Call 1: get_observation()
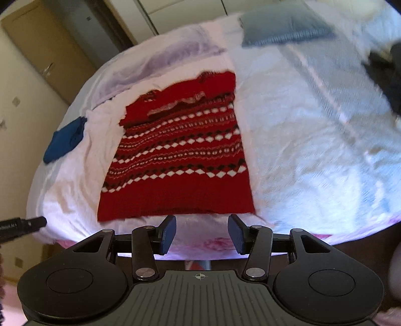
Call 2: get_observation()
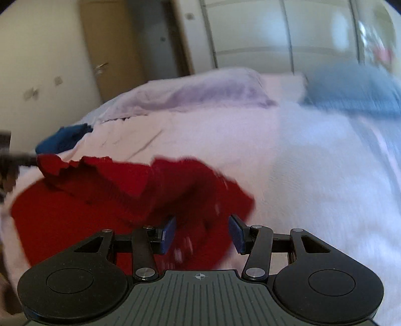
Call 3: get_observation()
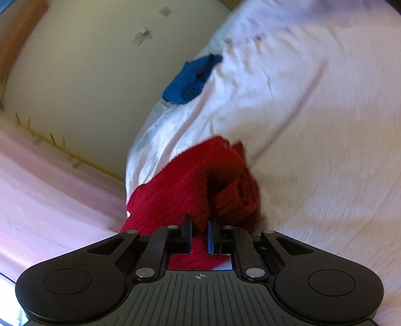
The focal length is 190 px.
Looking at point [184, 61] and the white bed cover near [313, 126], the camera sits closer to the white bed cover near [313, 126].
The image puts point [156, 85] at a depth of 1501 millimetres.
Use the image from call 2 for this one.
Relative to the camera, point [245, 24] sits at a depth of 1450 millimetres.
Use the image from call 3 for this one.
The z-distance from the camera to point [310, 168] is 196 millimetres.
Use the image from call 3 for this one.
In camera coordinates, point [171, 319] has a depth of 37 millimetres.
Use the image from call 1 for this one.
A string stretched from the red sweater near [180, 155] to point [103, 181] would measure 256 millimetres.
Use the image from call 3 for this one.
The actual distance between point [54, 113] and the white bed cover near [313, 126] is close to 1836 millimetres.
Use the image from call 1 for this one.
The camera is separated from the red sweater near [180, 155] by 451 millimetres.
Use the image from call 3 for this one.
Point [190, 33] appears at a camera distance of 1364 millimetres.
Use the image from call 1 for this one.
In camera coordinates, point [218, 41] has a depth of 702 millimetres.
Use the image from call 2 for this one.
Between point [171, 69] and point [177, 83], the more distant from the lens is point [171, 69].
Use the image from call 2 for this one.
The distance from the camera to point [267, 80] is 790 millimetres.
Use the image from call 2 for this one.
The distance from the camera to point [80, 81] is 1468 millimetres.
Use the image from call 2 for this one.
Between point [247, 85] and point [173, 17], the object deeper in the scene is point [173, 17].
